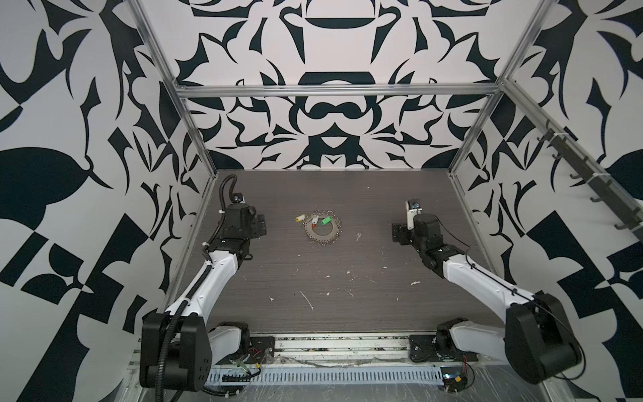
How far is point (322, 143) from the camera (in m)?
1.157
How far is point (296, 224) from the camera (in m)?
1.047
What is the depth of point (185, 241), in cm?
104.5
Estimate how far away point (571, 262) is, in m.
0.685
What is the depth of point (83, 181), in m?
0.596
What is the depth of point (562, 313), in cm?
43.0
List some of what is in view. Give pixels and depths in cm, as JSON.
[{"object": "small green circuit board", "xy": [454, 377], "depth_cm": 72.1}]
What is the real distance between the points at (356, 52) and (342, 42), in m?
0.058
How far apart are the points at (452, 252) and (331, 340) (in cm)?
45.2
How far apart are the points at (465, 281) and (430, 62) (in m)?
0.736
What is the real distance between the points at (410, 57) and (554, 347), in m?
0.864
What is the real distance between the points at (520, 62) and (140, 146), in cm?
127.2
